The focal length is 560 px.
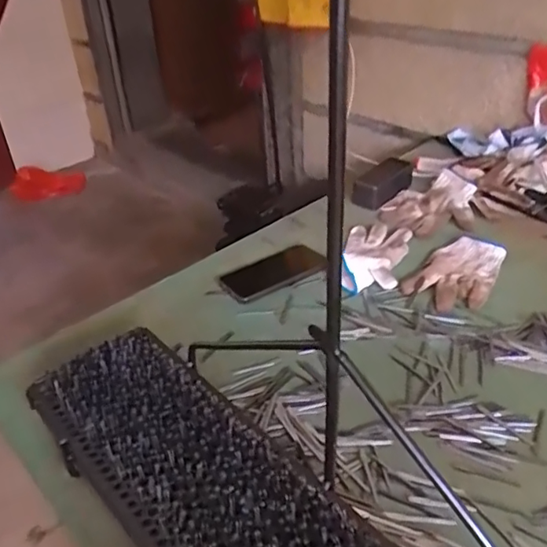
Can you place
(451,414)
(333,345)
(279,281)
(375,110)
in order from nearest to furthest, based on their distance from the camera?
(333,345) < (451,414) < (279,281) < (375,110)

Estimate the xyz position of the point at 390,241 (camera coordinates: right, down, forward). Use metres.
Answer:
(0.191, -0.052, 0.917)

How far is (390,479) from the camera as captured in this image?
22.22 inches

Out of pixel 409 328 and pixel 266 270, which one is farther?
pixel 266 270

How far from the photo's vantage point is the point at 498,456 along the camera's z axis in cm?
58.3

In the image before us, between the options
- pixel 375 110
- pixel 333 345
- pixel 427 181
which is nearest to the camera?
pixel 333 345

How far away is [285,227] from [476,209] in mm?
339

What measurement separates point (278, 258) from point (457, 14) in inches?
27.48

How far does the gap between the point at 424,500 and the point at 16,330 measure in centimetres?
145.6

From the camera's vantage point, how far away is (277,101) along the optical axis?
1.587m

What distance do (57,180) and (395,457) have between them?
2.304m

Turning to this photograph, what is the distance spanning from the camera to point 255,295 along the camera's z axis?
0.824 metres

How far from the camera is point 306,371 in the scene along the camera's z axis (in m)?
0.702

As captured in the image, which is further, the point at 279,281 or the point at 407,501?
the point at 279,281

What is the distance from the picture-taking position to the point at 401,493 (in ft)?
1.802

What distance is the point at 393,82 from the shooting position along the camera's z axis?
135.1 centimetres

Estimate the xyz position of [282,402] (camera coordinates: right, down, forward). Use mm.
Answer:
(11, 151, 653)

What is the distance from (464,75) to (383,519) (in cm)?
101.9

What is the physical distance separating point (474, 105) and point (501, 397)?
810mm

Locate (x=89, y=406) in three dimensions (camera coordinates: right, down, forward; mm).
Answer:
(-182, 132, 557)

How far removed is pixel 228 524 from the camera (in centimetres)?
44.4

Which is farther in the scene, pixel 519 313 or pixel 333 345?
pixel 519 313

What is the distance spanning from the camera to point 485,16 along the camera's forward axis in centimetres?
115.1
